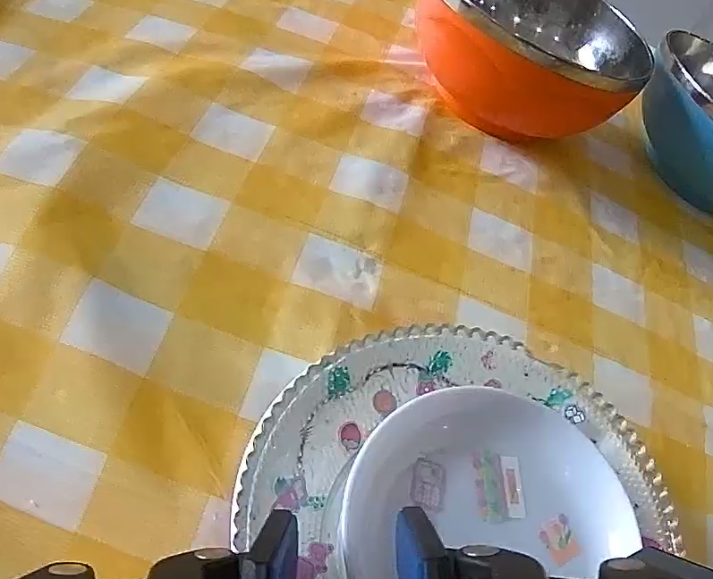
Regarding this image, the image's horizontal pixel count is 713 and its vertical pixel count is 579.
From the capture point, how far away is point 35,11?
291mm

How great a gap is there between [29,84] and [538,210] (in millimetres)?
237

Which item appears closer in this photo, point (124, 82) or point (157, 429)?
point (157, 429)

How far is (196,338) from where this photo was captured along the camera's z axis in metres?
0.208

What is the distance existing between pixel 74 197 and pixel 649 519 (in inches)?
8.97

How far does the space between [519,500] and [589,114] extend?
189 mm

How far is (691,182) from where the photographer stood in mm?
343

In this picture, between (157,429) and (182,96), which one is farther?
(182,96)

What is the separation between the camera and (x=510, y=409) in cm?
19.8

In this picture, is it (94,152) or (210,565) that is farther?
(94,152)

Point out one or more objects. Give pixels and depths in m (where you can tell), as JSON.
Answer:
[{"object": "orange bowl", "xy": [492, 72], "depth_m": 0.280}, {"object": "blue bowl", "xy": [698, 153], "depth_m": 0.323}, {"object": "small white dish", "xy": [492, 448], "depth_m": 0.198}, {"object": "patterned glass plate", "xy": [313, 414]}]

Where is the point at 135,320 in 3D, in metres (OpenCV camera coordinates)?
(-0.070, 0.009, 0.205)

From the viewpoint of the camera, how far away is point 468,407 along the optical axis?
0.195m

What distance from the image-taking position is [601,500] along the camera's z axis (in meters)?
0.190

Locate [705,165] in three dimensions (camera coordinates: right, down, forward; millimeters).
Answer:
(188, -72, 324)

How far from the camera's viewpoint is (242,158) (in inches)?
10.41

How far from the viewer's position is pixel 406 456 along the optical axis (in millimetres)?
184
